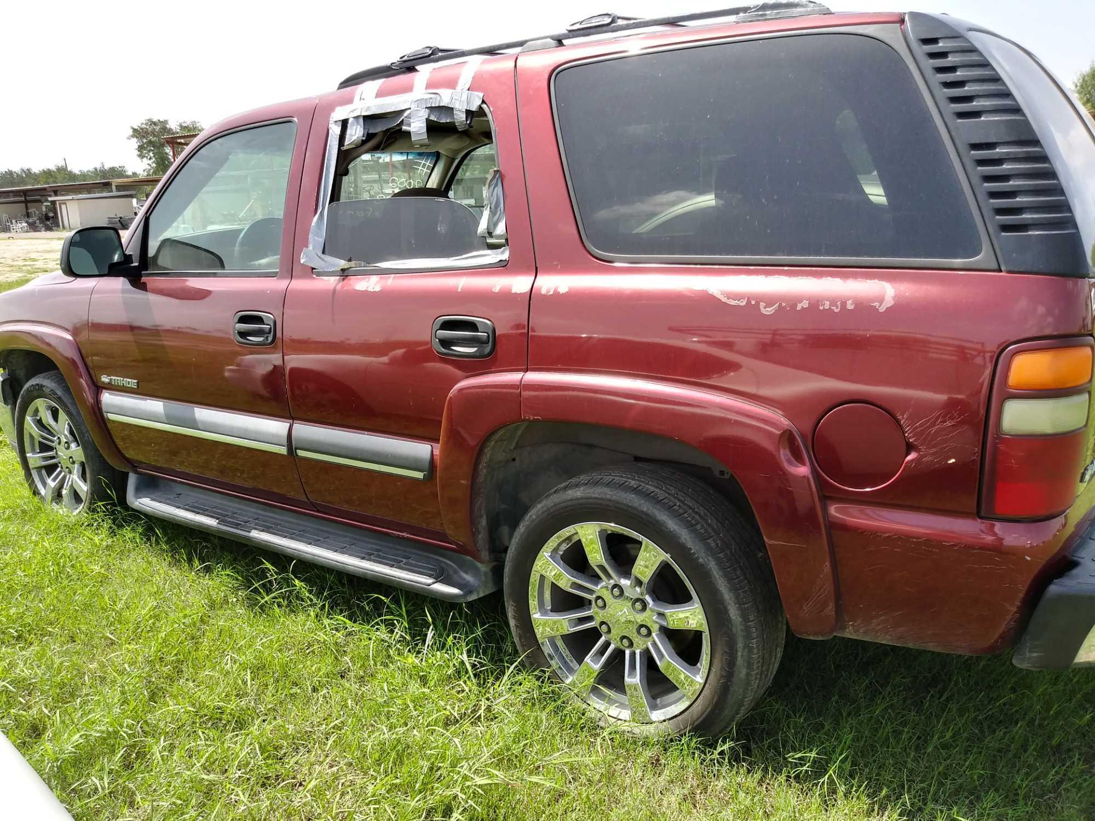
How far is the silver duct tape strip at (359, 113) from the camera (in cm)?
289.6
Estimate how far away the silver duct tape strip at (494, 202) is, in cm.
253.5
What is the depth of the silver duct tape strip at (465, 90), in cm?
263.3
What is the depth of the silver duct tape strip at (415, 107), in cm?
274.0
